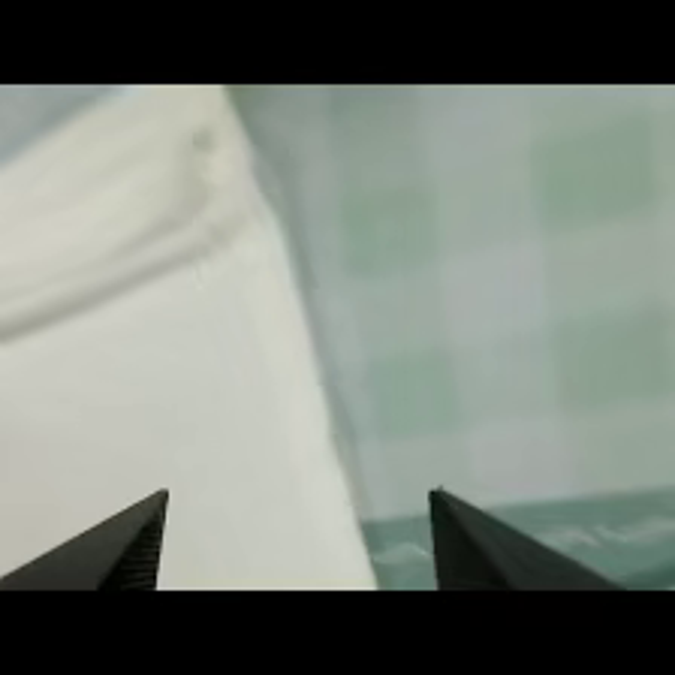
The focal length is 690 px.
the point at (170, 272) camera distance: 37.1 cm.
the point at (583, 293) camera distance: 29.1 cm.
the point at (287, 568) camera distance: 37.7 cm.
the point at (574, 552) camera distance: 31.4 cm.
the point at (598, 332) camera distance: 29.2 cm.
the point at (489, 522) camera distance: 16.9 cm.
